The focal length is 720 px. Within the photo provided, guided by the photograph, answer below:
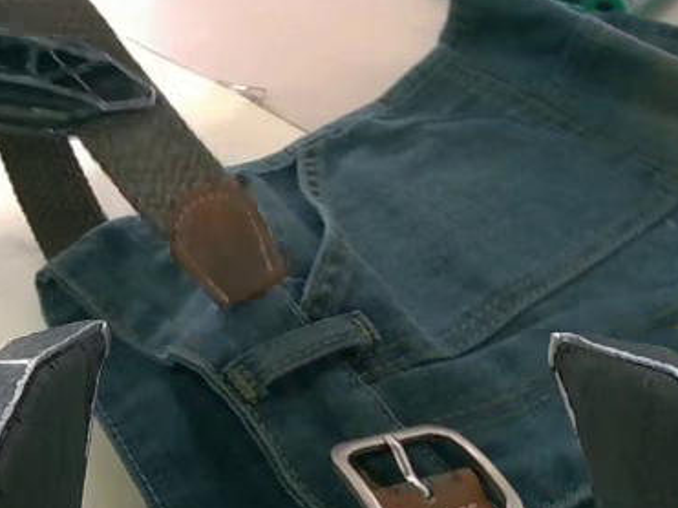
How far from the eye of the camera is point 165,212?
0.219m

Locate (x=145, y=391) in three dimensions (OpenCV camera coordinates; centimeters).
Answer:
(-6.0, 4.3, 21.7)

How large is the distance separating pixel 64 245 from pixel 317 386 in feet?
0.390

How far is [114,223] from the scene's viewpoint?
0.263m

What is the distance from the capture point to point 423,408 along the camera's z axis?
0.224 m

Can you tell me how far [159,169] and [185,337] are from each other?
0.175ft

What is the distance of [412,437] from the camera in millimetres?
203

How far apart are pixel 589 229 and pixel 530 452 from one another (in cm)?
12.8

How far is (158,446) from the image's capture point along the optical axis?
8.03 inches

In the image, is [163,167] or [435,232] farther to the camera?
[435,232]

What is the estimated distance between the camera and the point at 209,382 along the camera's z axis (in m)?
0.209

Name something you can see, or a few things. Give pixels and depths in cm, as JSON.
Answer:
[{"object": "silver buckle", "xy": [428, 496], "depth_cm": 18.5}, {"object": "braided belt", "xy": [95, 132], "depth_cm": 21.6}]

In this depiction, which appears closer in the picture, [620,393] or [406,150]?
[620,393]

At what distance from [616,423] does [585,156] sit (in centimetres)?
27.8

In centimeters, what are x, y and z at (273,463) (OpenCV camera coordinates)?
(-1.8, 5.7, 19.5)

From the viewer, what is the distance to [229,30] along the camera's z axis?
0.486 m

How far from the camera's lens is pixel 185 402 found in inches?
8.46

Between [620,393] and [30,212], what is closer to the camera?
[620,393]
